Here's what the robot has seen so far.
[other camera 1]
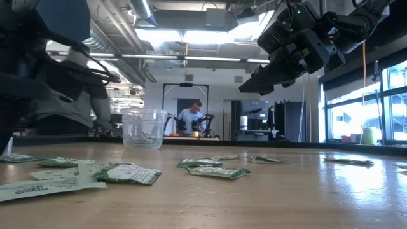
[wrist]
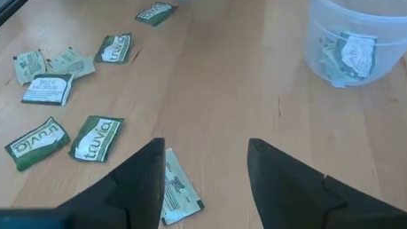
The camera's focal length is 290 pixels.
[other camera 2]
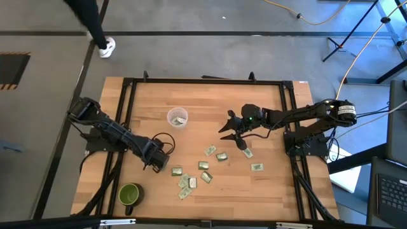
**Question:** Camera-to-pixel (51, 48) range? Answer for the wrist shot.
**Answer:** 14.0 inches

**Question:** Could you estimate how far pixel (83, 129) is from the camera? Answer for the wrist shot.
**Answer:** 10.5 inches

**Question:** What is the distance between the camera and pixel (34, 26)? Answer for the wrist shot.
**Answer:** 15.5 inches

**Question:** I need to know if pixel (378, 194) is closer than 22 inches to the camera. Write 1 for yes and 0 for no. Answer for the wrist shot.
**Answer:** 1

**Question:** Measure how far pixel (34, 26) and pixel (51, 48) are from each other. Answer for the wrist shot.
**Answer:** 2.9 inches

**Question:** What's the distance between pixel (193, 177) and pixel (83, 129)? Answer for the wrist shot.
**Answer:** 4.6 inches

